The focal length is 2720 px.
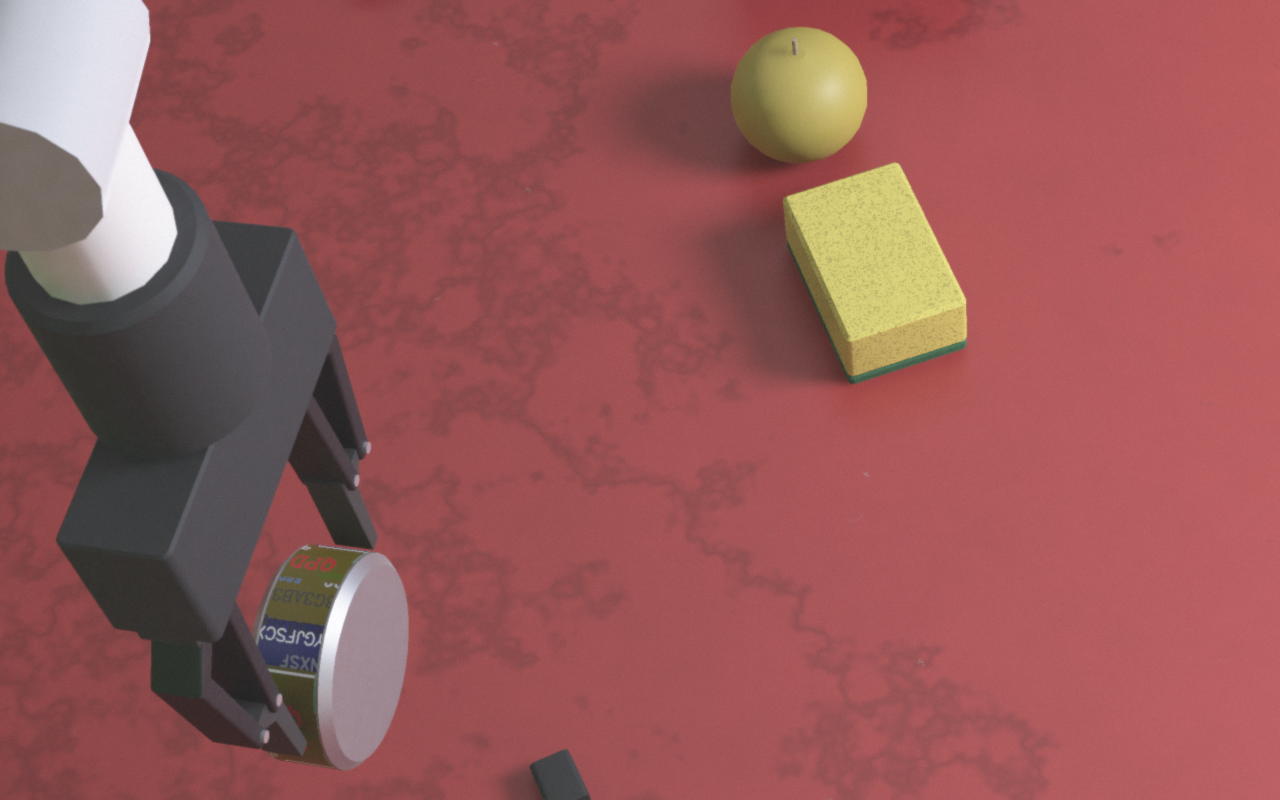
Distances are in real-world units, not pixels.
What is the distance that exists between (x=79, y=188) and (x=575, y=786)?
1.564 ft

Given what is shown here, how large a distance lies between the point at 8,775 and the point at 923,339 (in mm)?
460

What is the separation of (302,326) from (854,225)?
40.7cm

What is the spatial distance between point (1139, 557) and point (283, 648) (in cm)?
40.6

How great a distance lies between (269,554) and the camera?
4.139 ft

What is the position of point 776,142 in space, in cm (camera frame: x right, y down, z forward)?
(6.6, -12.5, 132.5)

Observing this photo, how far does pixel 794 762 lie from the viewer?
1.17 m

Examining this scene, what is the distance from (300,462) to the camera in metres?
1.02

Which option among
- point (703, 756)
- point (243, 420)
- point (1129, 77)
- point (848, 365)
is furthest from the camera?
point (1129, 77)

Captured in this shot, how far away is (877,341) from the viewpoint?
1.26 meters

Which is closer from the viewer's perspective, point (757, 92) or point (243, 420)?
point (243, 420)

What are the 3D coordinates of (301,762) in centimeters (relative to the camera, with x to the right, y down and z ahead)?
(-13.0, 14.0, 104.8)

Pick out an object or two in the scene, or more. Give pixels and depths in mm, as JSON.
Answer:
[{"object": "can", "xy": [335, 649], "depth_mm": 1019}]

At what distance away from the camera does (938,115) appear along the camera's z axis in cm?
136.7

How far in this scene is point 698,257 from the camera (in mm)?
1333

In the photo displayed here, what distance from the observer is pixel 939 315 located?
1257 millimetres

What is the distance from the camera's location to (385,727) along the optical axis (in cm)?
107.8

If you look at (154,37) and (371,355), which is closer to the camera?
(371,355)
